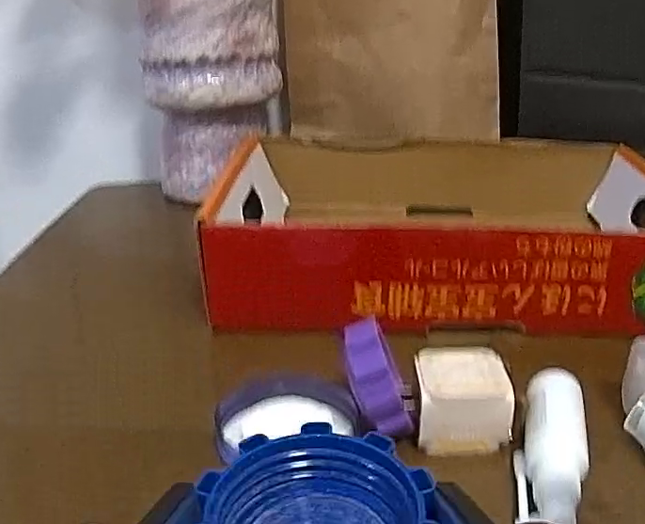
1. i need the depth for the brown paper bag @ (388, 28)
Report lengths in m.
About 0.643 m from the camera.
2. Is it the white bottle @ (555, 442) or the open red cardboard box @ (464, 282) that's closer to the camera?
Looks like the white bottle.
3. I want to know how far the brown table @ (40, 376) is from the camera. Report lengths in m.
It's about 0.385 m away.
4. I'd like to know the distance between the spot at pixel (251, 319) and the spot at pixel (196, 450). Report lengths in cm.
About 11.6 cm apart.
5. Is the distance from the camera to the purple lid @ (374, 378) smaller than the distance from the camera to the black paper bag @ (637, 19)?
yes
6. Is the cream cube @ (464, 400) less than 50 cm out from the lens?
yes
